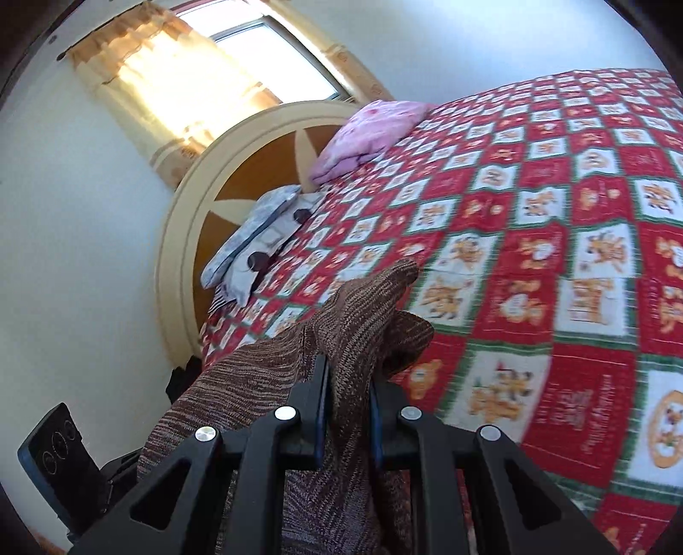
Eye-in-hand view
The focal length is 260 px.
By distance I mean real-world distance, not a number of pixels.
the point at column 460, row 116 ↔ the point at column 541, row 328 distance:
35.1 in
nearer to lens (the point at column 468, row 419 / the point at column 273, row 74):
The point at column 468, row 419
range to the point at column 416, row 221:
16.9 in
distance from camera to the point at column 541, row 328:
7.1 in
